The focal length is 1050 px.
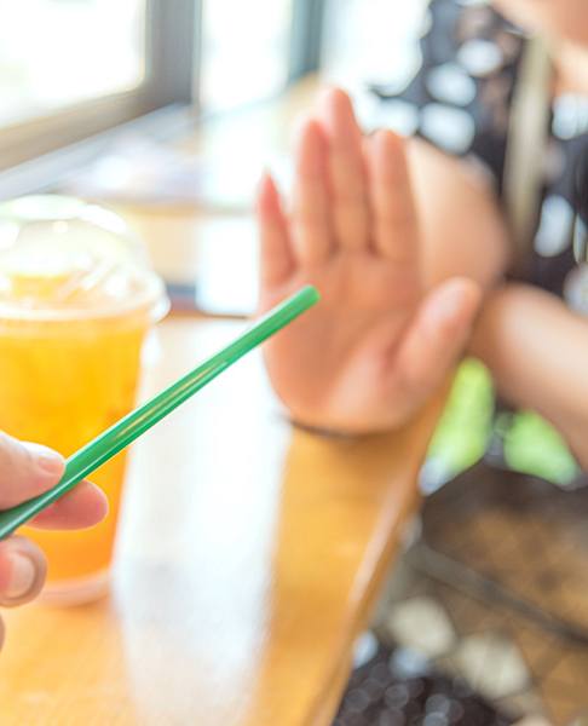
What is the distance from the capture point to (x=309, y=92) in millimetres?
3283

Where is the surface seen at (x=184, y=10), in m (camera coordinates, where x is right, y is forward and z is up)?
(-0.27, 2.61, 0.87)

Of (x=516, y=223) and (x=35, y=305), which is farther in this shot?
(x=516, y=223)

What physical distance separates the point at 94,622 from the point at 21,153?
1.47m

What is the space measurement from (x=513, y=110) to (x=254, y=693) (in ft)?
2.90

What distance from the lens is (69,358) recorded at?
52 centimetres

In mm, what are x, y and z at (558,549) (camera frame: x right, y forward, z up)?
(237, 945, -168)

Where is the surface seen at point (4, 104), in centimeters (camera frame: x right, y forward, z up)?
(-52, 189, 46)

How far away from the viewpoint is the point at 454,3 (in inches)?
49.7

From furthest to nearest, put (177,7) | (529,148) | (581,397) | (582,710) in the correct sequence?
1. (177,7)
2. (529,148)
3. (581,397)
4. (582,710)

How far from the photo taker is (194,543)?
606 millimetres

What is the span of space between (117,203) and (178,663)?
991 millimetres

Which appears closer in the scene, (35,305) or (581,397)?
(35,305)

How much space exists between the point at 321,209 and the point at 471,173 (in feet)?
1.49

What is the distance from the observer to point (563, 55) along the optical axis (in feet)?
3.98

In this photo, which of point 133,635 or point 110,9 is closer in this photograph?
point 133,635

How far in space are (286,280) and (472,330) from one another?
1.07 ft

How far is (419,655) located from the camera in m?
0.81

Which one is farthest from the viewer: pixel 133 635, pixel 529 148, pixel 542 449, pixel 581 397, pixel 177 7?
pixel 177 7

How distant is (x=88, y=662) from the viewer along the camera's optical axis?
490 millimetres

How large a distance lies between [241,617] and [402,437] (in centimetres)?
29

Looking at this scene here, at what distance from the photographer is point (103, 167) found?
1.63 m

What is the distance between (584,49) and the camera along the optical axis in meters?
1.02
